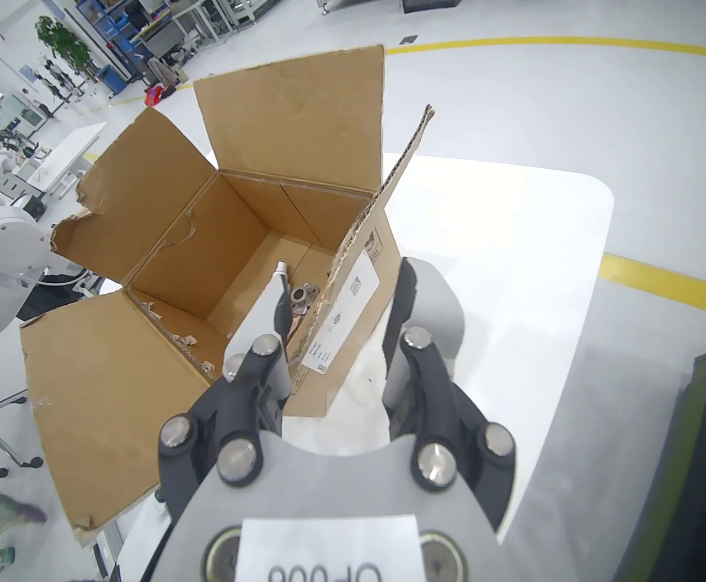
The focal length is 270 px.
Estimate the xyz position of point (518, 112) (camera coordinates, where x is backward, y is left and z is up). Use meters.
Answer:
(-1.232, -0.878, 0.854)

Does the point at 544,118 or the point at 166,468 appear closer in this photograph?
the point at 166,468

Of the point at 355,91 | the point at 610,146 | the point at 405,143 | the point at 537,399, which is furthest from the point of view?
the point at 405,143

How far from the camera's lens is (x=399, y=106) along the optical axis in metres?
1.581

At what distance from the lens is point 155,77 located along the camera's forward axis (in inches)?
162.41

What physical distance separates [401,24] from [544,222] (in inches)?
106.01

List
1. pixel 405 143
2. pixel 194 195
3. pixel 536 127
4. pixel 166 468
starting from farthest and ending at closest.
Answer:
pixel 405 143 > pixel 536 127 > pixel 194 195 > pixel 166 468

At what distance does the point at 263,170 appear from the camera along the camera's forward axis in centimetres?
35.6

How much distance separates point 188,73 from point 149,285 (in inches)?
201.81

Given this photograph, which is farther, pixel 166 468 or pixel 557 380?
pixel 557 380

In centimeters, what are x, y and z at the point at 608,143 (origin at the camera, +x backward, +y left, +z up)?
(-99.4, -112.0, 59.0)

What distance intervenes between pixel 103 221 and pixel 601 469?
1.182 metres

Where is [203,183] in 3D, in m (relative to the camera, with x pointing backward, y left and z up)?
(-0.409, 0.217, 0.158)

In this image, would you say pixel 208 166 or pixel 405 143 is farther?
pixel 405 143

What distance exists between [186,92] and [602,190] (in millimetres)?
4519

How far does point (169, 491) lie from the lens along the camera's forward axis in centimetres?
5.8

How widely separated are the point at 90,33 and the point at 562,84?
715.7 centimetres

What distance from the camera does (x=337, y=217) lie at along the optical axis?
343 mm

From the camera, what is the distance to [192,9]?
380.2 centimetres

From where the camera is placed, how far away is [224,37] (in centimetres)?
394.7

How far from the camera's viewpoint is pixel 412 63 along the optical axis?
1.736m

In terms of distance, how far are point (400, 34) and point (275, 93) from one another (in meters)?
2.525

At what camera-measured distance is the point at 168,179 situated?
37.2cm
